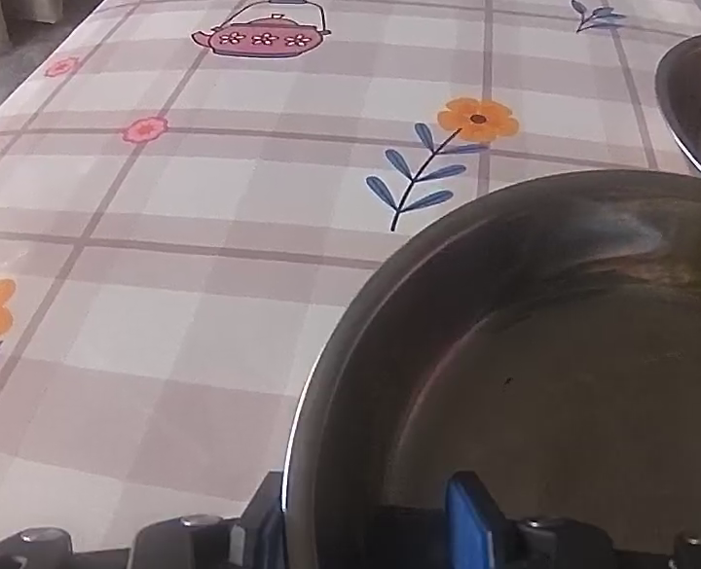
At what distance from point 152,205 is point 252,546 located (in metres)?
0.199

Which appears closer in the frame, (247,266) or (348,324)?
(348,324)

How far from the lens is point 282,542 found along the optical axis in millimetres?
118

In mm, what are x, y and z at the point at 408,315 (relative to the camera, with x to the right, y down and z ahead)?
(14, 7, 172)

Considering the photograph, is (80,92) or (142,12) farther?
(142,12)

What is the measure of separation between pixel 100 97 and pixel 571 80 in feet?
0.770

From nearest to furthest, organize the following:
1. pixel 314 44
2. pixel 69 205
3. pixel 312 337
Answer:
pixel 312 337 → pixel 69 205 → pixel 314 44

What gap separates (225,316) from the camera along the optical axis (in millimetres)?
234

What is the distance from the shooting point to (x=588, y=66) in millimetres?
351

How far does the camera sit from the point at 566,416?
0.574 ft

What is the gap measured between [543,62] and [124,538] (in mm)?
298

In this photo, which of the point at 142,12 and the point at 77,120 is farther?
the point at 142,12

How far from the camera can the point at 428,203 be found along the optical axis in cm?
27.2

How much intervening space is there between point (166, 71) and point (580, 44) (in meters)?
0.221

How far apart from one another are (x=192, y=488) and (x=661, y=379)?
0.428 feet

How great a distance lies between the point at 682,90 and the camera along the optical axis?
284 mm

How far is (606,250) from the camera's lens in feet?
0.646

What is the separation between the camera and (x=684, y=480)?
163mm

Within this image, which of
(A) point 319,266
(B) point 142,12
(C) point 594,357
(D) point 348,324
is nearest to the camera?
(D) point 348,324

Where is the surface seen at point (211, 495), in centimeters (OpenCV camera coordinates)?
(-3.8, 5.7, 18.7)

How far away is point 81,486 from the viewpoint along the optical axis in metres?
0.189

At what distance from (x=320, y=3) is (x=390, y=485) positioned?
327mm

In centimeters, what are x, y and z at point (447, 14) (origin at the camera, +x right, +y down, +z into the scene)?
(5.5, -15.6, 39.4)
